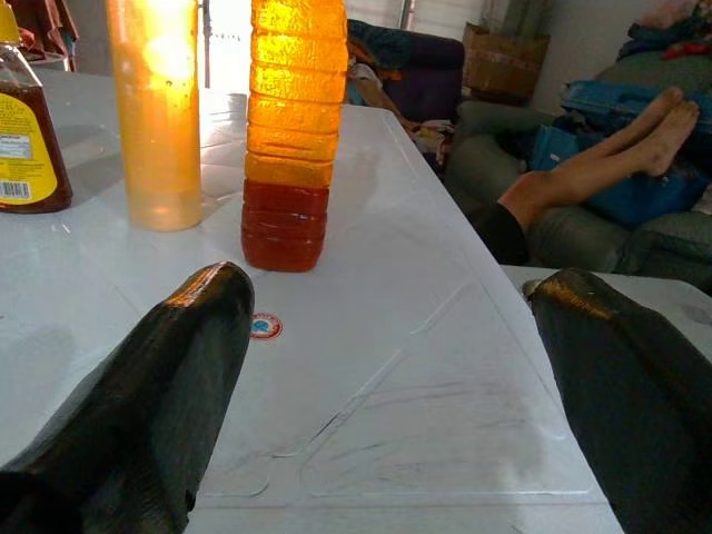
**How far away does the oil bottle at (292,135) sit from the point where this was shot? (in cm) Number only.**
25.6

**Which lies at a shorter distance from the camera: the spot at pixel (442,296) or the spot at pixel (16,362)?**
spot at pixel (16,362)

**The spot at pixel (18,368) or the spot at pixel (367,266): which one is farther away from the camera?**
spot at pixel (367,266)

**Find the distance between the oil bottle at (292,135) and the spot at pixel (18,368). (in cm) Number only.**
17.2

